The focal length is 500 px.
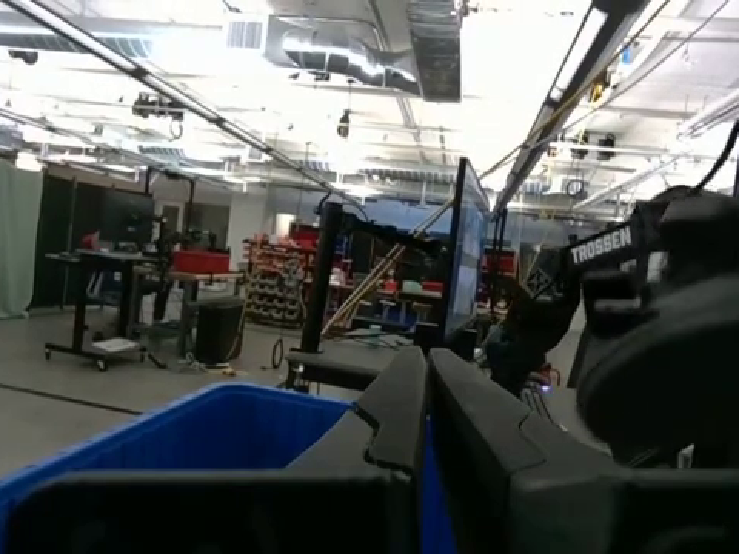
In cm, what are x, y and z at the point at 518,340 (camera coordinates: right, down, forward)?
(20.9, 9.0, 69.5)

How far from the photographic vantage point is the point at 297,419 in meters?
0.736

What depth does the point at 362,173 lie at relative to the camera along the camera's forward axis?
19.835 feet

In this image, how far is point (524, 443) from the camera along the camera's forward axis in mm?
63

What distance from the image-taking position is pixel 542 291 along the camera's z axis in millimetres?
652

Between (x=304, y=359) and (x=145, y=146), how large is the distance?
18.521ft

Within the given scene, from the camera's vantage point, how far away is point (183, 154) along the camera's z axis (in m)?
6.123

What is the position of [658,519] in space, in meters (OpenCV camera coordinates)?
(0.021, 0.017, 0.035)

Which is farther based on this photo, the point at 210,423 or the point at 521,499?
the point at 210,423

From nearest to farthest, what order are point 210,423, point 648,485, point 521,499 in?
point 648,485 → point 521,499 → point 210,423

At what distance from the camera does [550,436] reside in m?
0.066

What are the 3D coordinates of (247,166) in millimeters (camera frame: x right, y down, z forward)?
(-1504, -1353, 6191)

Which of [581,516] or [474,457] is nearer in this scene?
[581,516]

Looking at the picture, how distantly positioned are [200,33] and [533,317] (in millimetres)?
4492

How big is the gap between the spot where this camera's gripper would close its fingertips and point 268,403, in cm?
68.1

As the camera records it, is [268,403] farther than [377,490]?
Yes

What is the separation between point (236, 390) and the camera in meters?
0.759

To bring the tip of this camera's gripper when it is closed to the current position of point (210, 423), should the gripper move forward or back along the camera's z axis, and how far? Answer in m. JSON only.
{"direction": "forward", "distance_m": 0.590}

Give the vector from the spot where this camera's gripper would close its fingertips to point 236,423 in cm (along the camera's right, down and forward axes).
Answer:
(-21.2, 20.1, 64.1)

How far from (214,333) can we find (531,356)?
15.081 ft

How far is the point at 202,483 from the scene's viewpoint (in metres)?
0.035

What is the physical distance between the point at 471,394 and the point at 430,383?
0.011 m

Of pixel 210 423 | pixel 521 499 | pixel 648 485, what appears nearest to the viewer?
pixel 648 485

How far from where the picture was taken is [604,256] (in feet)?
1.869

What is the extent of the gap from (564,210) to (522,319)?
5454mm

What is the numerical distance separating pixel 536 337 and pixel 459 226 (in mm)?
588
